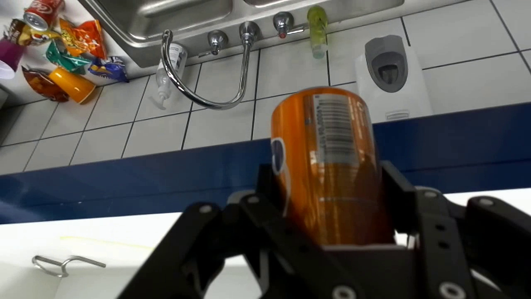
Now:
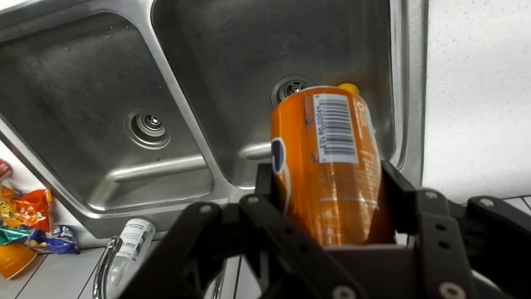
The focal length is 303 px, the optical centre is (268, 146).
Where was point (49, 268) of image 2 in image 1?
[108, 95]
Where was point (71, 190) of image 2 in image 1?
[114, 20]
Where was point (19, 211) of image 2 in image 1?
[78, 39]
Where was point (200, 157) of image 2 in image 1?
out of view
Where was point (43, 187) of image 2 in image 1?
[91, 18]
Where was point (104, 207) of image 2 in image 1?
[143, 37]
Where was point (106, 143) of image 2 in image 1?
out of view
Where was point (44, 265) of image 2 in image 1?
[103, 94]
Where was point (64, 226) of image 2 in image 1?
[113, 57]
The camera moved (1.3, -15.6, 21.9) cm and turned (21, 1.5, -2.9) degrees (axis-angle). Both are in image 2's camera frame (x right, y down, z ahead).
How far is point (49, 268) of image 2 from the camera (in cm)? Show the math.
Match in image 1: (108, 95)
Lens distortion: small
With the camera's turn undone = (108, 95) rotated by (-21, -1.5, 2.9) degrees = (97, 199)
Disparity in y = 199 − 268 = -69 px
Pixels from centre = 199 − 146 = 53 px
Depth = (focal length × move down − pixels from centre × move ahead) ÷ disparity = (303 × (-15.6) − 53 × 21.9) ÷ (-69) = (-4726.8 − 1160.7) ÷ (-69) = -5887.5 ÷ (-69) = 85.3 cm
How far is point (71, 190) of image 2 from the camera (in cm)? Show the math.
Match in image 1: (114, 20)
Lens distortion: small
With the camera's turn undone = (114, 20) rotated by (-21, -1.5, 2.9) degrees = (120, 130)
Disparity in y = 130 − 190 = -60 px
Pixels from centre = 130 − 146 = -16 px
Depth = (focal length × move down − pixels from centre × move ahead) ÷ disparity = (303 × (-15.6) − (-16) × 21.9) ÷ (-60) = (-4726.8 − (-350.4)) ÷ (-60) = -4376.4 ÷ (-60) = 72.9 cm
